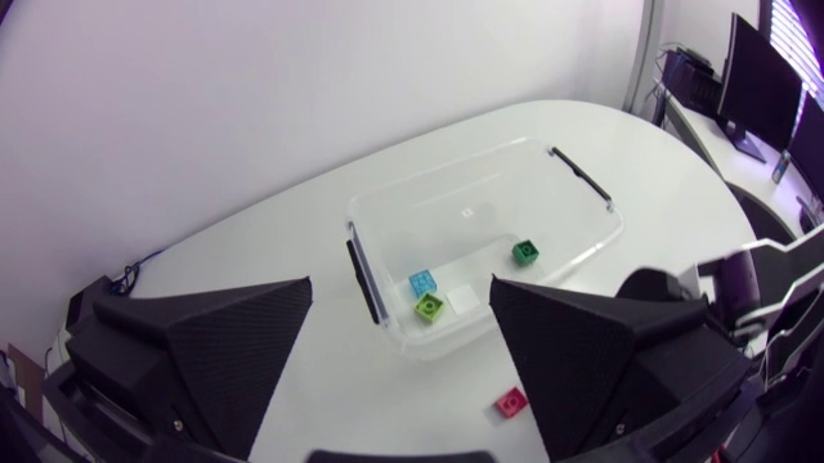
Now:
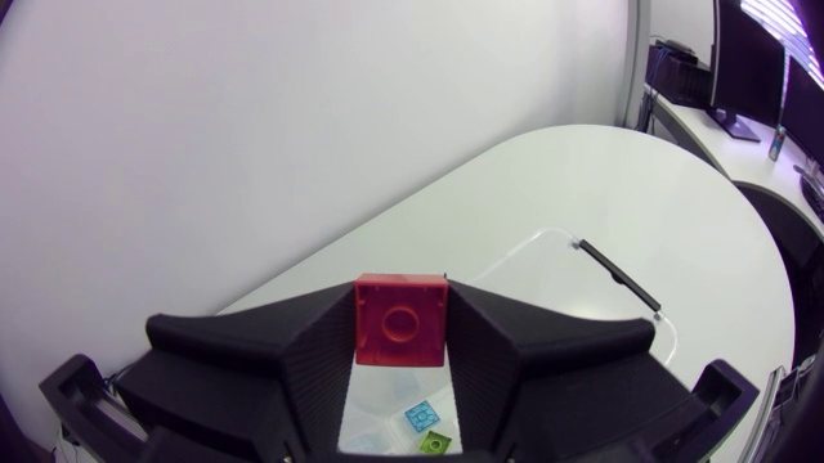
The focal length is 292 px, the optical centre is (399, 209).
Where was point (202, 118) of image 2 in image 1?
[285, 38]
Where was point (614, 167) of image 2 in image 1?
[611, 140]
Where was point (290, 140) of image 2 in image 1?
[348, 67]
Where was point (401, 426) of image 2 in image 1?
[403, 292]
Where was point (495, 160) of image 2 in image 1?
[508, 116]
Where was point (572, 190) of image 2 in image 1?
[569, 148]
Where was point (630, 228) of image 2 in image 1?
[614, 184]
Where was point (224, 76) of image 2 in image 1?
[308, 10]
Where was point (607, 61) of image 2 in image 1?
[627, 57]
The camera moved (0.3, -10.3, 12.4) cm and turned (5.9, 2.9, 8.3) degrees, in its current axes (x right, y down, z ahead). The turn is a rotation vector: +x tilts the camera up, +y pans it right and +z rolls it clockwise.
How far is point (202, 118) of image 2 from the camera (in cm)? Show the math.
In image 1: (285, 38)
Lens distortion: too large to triangulate
Estimated depth ≈ 31.7 cm
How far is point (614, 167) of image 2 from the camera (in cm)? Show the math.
In image 1: (611, 140)
Lens distortion: too large to triangulate
Estimated depth ≈ 55.4 cm
